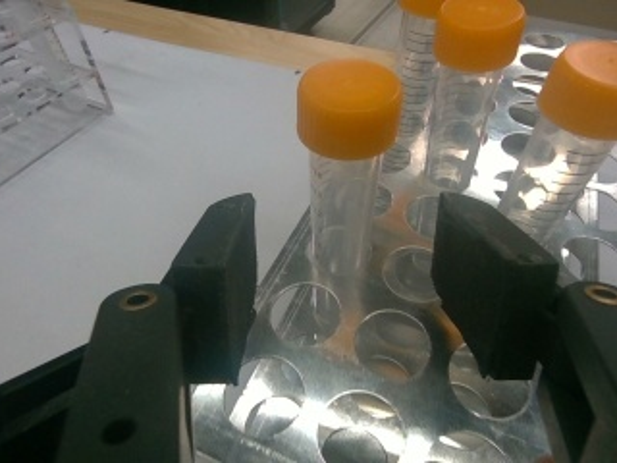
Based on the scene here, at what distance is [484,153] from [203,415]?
0.127 m

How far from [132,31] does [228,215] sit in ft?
1.448

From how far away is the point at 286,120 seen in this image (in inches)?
11.60

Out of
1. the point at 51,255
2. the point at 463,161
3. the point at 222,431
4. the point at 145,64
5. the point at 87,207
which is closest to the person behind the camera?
the point at 222,431

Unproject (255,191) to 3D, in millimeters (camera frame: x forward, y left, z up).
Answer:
(249, 31, 23)

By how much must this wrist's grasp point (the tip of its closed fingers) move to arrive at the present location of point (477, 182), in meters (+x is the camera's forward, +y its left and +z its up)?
(0.030, -0.047, 0.023)

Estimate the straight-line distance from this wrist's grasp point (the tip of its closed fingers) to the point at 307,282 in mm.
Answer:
15

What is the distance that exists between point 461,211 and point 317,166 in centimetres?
3.2

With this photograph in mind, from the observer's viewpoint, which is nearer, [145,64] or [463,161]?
[463,161]

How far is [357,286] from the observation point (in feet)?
0.381

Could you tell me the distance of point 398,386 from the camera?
97 mm

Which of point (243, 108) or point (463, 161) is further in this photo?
point (243, 108)

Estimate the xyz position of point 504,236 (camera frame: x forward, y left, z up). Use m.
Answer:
(0.071, -0.034, -0.001)

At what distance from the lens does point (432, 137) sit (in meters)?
0.131

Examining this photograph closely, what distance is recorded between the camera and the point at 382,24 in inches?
78.11

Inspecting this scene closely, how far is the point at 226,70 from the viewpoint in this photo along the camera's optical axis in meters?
0.340

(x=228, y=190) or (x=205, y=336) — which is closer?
(x=205, y=336)

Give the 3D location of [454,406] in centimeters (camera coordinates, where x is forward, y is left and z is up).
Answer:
(9.4, -3.3, -4.0)

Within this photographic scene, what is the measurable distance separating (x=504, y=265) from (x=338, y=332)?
52mm

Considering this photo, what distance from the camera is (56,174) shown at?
0.860ft

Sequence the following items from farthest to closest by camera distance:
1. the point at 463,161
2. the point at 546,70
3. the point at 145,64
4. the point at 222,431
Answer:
the point at 145,64 → the point at 546,70 → the point at 463,161 → the point at 222,431

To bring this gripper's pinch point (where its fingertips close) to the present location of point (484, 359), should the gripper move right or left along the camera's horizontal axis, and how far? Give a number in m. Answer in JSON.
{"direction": "right", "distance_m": 0.020}

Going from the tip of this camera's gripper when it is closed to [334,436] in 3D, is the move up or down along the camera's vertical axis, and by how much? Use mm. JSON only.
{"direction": "down", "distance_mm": 38}

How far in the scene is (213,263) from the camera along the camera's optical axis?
0.069 m

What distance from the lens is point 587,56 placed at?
0.082 meters

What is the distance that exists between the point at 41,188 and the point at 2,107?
0.050 meters

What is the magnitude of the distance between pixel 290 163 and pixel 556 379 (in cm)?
21.8
